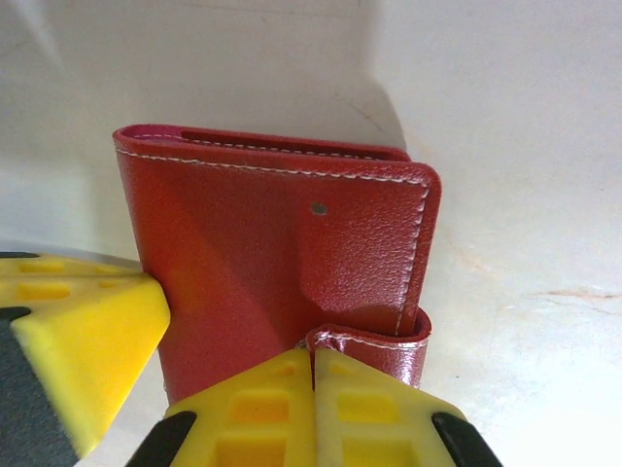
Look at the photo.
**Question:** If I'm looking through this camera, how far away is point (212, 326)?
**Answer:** Somewhere near 10.6 cm.

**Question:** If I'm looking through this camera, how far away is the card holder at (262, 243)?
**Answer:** Somewhere near 8.9 cm.

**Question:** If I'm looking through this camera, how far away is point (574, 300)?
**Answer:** Somewhere near 9.1 cm.

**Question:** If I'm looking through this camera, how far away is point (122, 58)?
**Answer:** Somewhere near 9.3 cm.

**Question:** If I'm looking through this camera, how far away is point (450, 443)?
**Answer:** Somewhere near 5.5 cm.

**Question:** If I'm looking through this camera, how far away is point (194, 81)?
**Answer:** Somewhere near 9.1 cm.

